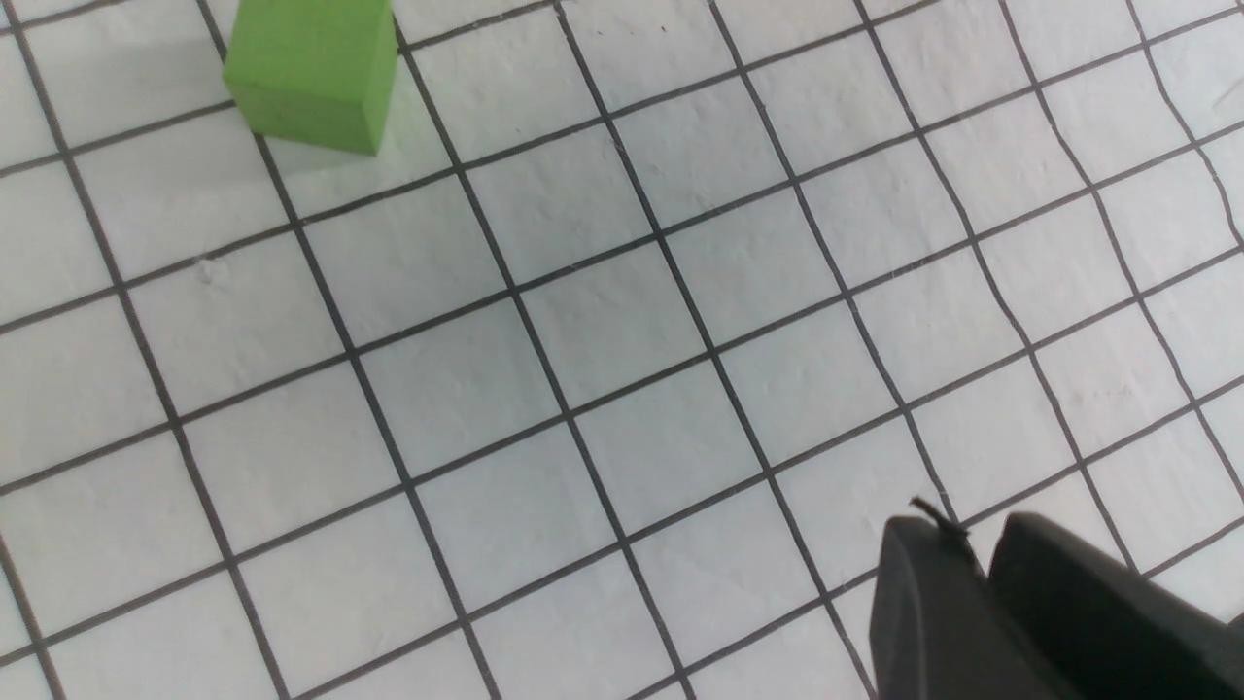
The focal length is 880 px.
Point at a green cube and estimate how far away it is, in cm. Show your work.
Pixel: (313, 47)
Endpoints: (229, 49), (392, 80)
Apparent span = √((392 − 229)² + (80 − 49)²) = 166 px
Actual span ≈ 4.0 cm
Depth = focal length × actual span ÷ apparent span = 880 × 4.0 ÷ 166 = 21.2 cm
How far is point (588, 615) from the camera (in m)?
0.237
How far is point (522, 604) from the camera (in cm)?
23.5
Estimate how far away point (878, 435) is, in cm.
26.0
